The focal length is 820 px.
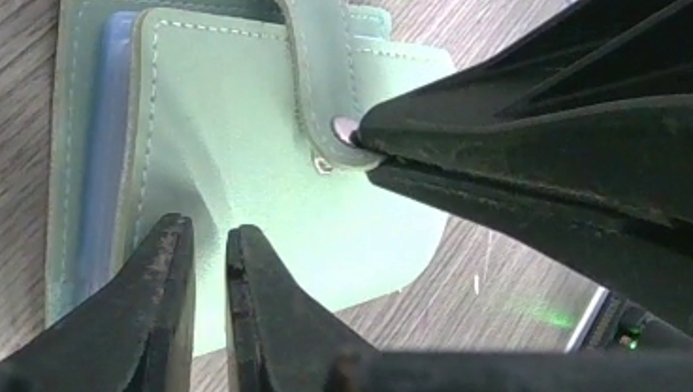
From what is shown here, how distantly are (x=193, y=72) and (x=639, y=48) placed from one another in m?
0.07

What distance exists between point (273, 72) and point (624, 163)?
2.62 inches

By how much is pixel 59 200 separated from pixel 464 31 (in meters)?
0.16

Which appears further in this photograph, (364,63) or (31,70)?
(364,63)

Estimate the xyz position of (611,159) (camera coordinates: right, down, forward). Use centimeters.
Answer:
(3.6, -0.5, 12.0)

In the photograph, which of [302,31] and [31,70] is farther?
[302,31]

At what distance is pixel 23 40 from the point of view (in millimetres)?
137

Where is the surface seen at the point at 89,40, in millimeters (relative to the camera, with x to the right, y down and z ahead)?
(-48, -29, 144)

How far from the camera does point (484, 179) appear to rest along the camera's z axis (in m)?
0.15

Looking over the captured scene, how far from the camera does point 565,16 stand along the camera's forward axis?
0.16m

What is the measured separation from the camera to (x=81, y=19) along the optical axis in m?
0.14

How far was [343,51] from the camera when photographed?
16.8 centimetres

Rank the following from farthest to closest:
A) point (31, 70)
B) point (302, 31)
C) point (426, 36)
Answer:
point (426, 36) > point (302, 31) > point (31, 70)

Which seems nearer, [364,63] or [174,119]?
[174,119]

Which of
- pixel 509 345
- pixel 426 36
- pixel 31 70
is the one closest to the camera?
pixel 31 70

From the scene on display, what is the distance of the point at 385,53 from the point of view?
0.18m

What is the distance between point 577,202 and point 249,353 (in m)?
0.07

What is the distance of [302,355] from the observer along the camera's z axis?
0.275 ft

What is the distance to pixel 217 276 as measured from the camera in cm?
16.2

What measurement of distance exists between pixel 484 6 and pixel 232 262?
0.598 feet

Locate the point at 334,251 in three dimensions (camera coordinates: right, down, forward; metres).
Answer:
(-0.003, 0.012, 0.184)

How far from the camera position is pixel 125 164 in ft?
0.45

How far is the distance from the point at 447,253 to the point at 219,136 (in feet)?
0.50
